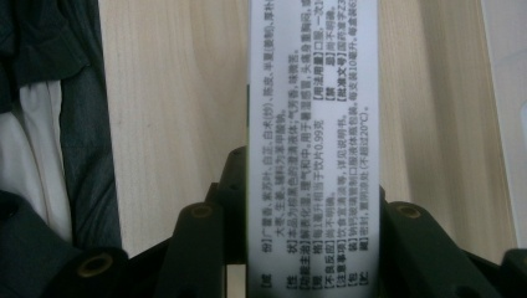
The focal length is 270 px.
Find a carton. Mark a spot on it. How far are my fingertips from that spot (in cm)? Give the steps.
Where the fingertips would meet: pixel (284, 164), depth ≈ 11.2 cm
Carton: pixel (313, 143), depth ≈ 6.6 cm
Forward = object depth - fingertip depth = 6.6 - 11.2 = -4.6 cm
Right of the fingertips ≈ 0.4 cm
Down from the fingertips ≈ -0.8 cm
Straight-line distance = √(forward² + right² + down²) = √((-4.6)² + 0.4² + (-0.8)²) = 4.7 cm
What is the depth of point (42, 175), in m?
0.219
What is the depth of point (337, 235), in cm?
6.6
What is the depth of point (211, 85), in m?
0.151
